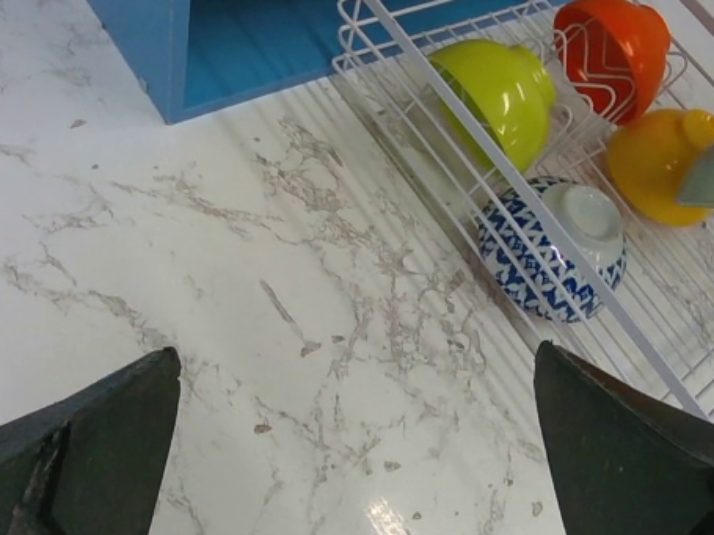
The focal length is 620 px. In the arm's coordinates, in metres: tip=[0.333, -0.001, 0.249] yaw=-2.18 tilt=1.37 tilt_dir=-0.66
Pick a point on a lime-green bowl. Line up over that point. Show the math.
Lime-green bowl: at (501, 82)
Going straight down, the gripper lands at: (255, 505)
Gap right in the picture ~ 0.129 m
Gap up in the picture ~ 0.254 m
Picture right, in the arm's axes = (cos(yaw), sin(yaw)) = (cos(-2.18), sin(-2.18)) = (-0.572, -0.820)
Picture up, in the arm's axes = (-sin(yaw), cos(yaw)) = (0.820, -0.572)
Move = gap right * picture right + gap up * picture up = 0.129 * (-0.572, -0.820) + 0.254 * (0.820, -0.572) = (0.134, -0.251) m
New position = tip + move = (0.333, -0.001) + (0.134, -0.251) = (0.467, -0.252) m
Distance to move = sqrt(0.134**2 + (-0.251)**2) = 0.285 m
Lined up before the move (within 0.02 m)? 0.285 >= 0.02, so no
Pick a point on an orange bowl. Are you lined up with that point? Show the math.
Orange bowl: at (612, 40)
Going straight down, the gripper lands at: (255, 505)
Gap right in the picture ~ 0.231 m
Gap up in the picture ~ 0.327 m
Picture right, in the arm's axes = (cos(yaw), sin(yaw)) = (cos(-2.18), sin(-2.18)) = (-0.572, -0.820)
Picture up, in the arm's axes = (-sin(yaw), cos(yaw)) = (0.820, -0.572)
Move = gap right * picture right + gap up * picture up = 0.231 * (-0.572, -0.820) + 0.327 * (0.820, -0.572) = (0.136, -0.376) m
New position = tip + move = (0.333, -0.001) + (0.136, -0.376) = (0.469, -0.377) m
Distance to move = sqrt(0.136**2 + (-0.376)**2) = 0.400 m
Lined up (within 0.02 m)? 0.400 >= 0.02, so no
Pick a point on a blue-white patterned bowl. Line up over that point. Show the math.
Blue-white patterned bowl: at (584, 211)
Going straight down, the gripper lands at: (255, 505)
Gap right in the picture ~ 0.202 m
Gap up in the picture ~ 0.190 m
Picture right, in the arm's axes = (cos(yaw), sin(yaw)) = (cos(-2.18), sin(-2.18)) = (-0.572, -0.820)
Picture up, in the arm's axes = (-sin(yaw), cos(yaw)) = (0.820, -0.572)
Move = gap right * picture right + gap up * picture up = 0.202 * (-0.572, -0.820) + 0.190 * (0.820, -0.572) = (0.040, -0.274) m
New position = tip + move = (0.333, -0.001) + (0.040, -0.274) = (0.373, -0.275) m
Distance to move = sqrt(0.040**2 + (-0.274)**2) = 0.277 m
Lined up before the move (within 0.02 m)? 0.277 >= 0.02, so no
